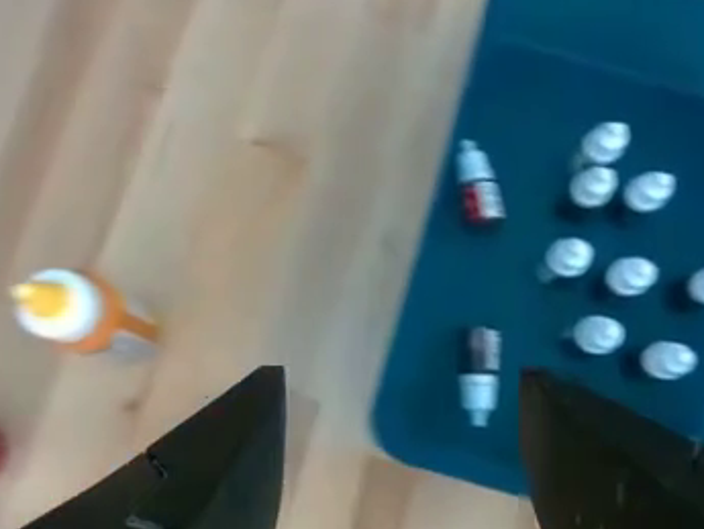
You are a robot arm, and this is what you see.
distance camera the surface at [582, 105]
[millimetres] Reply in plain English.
Its depth is about 378 mm.
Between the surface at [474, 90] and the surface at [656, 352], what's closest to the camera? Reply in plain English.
The nearer one is the surface at [656, 352].
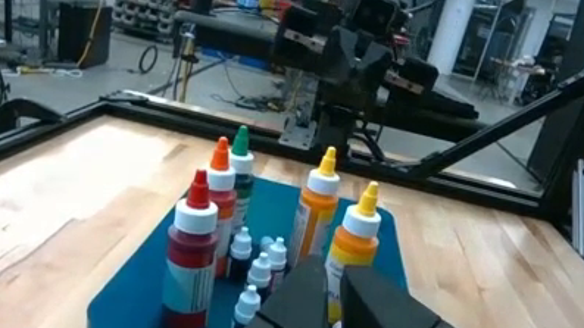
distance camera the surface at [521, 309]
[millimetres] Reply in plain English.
Its depth is about 444 mm.
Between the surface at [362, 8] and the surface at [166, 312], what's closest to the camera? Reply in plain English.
The nearer one is the surface at [166, 312].
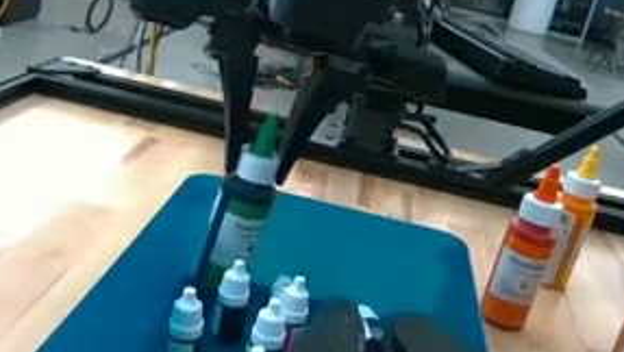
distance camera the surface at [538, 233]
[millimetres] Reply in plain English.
Its depth is about 517 mm.
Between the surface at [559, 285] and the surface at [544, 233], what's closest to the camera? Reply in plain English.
The nearer one is the surface at [544, 233].
